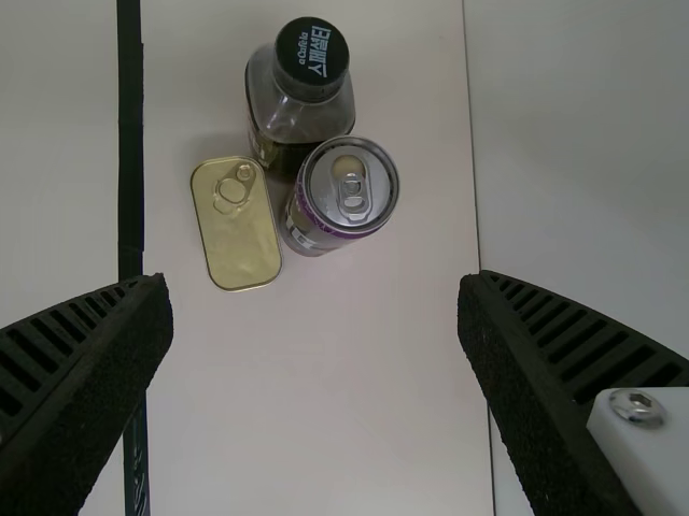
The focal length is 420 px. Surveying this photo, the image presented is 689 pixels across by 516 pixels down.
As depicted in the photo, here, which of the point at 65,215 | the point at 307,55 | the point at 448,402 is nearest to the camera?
the point at 307,55

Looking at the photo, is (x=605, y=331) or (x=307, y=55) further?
(x=307, y=55)

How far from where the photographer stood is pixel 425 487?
15.01 inches

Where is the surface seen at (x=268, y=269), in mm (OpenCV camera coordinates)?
(-58, 9, 320)

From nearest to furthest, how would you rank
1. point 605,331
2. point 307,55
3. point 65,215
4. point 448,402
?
point 605,331 < point 307,55 < point 65,215 < point 448,402

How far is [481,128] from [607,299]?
7.96 inches

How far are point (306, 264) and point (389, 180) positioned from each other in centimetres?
15.4

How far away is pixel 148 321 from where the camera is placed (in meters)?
0.101

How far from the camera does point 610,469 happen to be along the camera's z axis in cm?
5.7

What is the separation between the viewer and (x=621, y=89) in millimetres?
256

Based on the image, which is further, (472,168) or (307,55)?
(472,168)

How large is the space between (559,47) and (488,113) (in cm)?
9.3

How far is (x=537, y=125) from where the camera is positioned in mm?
330

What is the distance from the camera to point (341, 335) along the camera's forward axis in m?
0.375

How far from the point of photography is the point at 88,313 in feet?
0.298

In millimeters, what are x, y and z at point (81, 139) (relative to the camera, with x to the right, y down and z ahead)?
(-215, -96, 341)

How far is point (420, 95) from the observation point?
40.8 centimetres

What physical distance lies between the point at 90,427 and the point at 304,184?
0.561 ft

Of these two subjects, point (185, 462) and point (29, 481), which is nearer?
point (29, 481)

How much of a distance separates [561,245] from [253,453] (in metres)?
0.296

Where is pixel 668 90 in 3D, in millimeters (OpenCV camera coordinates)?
(177, -91, 229)

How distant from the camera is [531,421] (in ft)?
0.239

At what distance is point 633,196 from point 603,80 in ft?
0.259
